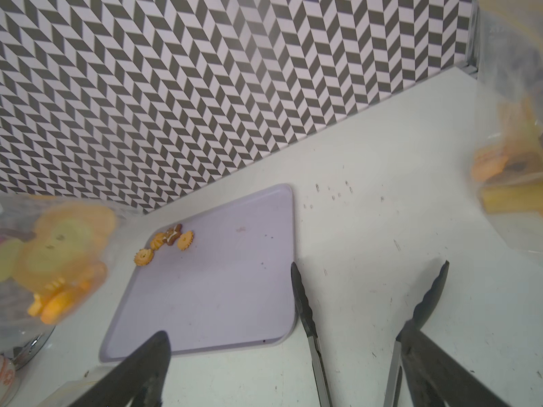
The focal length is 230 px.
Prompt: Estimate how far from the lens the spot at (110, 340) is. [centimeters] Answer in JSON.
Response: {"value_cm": 38.3}

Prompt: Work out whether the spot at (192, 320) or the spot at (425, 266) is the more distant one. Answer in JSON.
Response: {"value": "spot at (192, 320)"}

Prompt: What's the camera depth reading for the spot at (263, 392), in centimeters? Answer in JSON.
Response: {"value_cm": 25.0}

